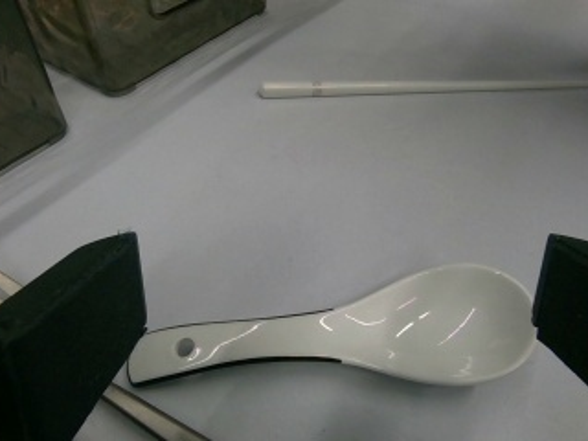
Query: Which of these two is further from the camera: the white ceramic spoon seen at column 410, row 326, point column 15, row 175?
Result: Point column 15, row 175.
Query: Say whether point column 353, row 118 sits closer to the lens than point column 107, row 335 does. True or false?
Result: False.
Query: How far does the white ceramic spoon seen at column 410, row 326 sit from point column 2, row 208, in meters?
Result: 0.171 m.
